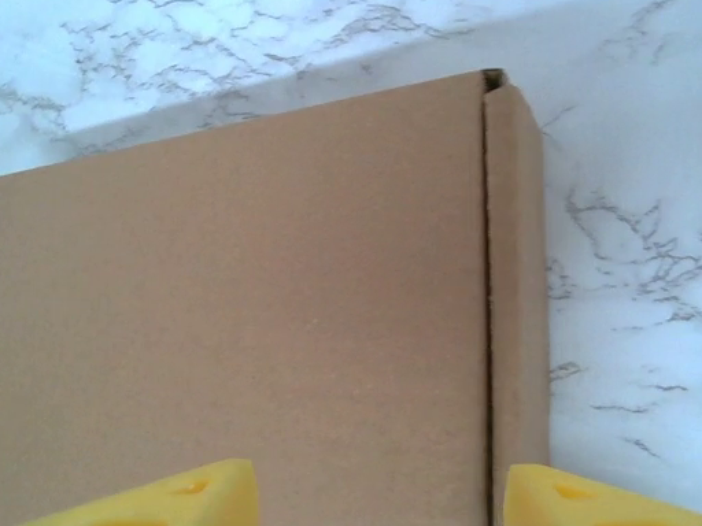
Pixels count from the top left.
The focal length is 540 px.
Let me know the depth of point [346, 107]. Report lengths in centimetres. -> 17.7 centimetres
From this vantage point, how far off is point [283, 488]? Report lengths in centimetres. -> 16.0 centimetres
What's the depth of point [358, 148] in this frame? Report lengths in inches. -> 6.7 inches
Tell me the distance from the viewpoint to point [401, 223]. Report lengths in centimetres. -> 15.9 centimetres
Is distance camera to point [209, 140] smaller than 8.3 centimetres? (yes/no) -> no
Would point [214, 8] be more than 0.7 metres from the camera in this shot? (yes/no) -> no
